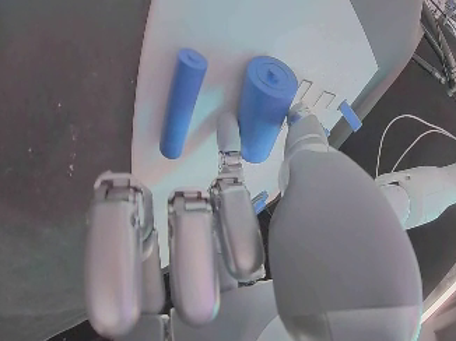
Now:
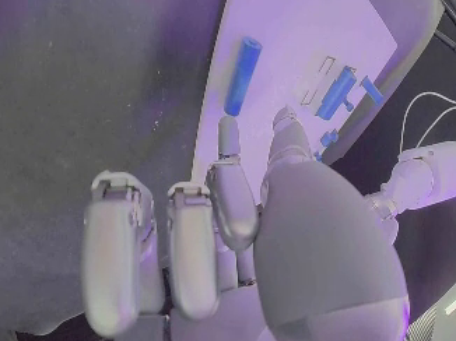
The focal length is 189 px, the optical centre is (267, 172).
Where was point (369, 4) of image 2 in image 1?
[356, 18]
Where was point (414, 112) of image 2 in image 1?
[391, 135]
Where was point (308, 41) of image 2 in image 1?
[279, 56]
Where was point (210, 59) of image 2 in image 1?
[136, 79]
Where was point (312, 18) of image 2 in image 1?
[285, 27]
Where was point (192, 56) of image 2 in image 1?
[108, 75]
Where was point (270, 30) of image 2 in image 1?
[224, 37]
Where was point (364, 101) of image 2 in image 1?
[339, 124]
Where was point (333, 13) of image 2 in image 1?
[313, 23]
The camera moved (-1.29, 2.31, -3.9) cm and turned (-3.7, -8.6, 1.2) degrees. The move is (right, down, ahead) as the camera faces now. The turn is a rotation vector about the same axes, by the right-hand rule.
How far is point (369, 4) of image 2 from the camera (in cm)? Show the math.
In image 1: (356, 18)
Lens distortion: too large to triangulate
Depth by eye ≈ 16.6 cm
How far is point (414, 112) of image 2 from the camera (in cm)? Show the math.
In image 1: (391, 135)
Lens distortion: too large to triangulate
Depth by eye ≈ 60.4 cm
